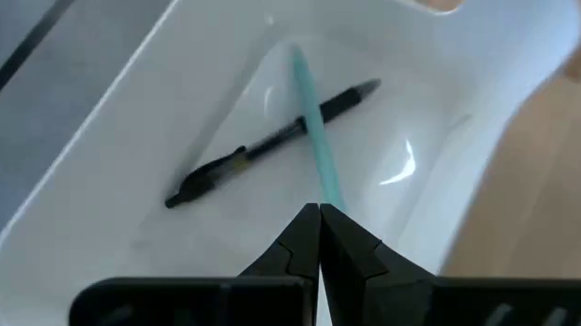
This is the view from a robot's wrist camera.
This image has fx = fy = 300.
* **the white bin at (106, 136) z distance from camera:** 12.6 cm
* **the teal pen at (313, 127) z distance from camera:** 18.0 cm
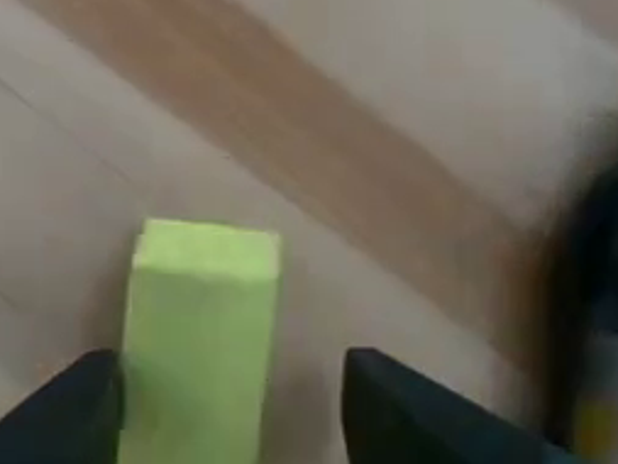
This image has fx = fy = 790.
* **the surface at (511, 150) z distance from camera:** 11.7 cm
* **the surface at (221, 94) z distance from camera:** 10.8 cm
